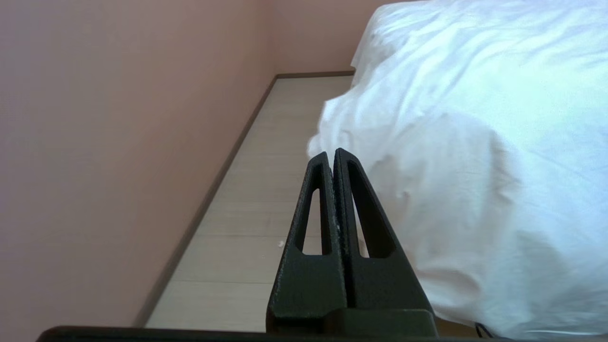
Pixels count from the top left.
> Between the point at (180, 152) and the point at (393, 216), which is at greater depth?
the point at (180, 152)
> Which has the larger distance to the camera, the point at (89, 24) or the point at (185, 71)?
the point at (185, 71)
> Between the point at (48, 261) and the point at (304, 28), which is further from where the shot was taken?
the point at (304, 28)
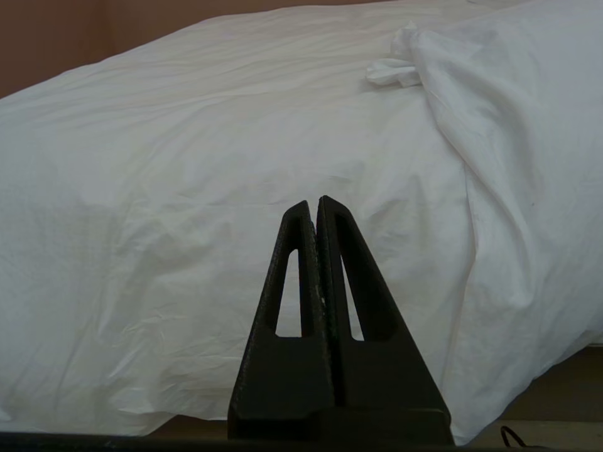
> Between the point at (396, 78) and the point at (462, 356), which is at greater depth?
the point at (396, 78)
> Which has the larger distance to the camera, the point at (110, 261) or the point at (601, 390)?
the point at (601, 390)
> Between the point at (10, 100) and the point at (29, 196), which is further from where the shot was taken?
the point at (10, 100)
